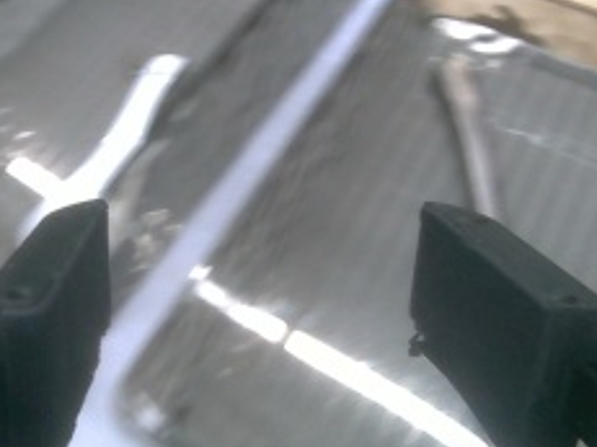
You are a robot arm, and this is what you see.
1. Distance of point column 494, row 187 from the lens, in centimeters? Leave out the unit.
27.1
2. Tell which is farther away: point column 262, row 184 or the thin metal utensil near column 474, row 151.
thin metal utensil near column 474, row 151
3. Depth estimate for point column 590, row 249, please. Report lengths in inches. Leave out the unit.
10.3
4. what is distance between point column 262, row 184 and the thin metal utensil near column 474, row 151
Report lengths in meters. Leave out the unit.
0.133
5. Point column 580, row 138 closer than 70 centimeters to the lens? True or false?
True.
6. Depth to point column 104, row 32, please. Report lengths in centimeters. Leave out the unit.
30.3
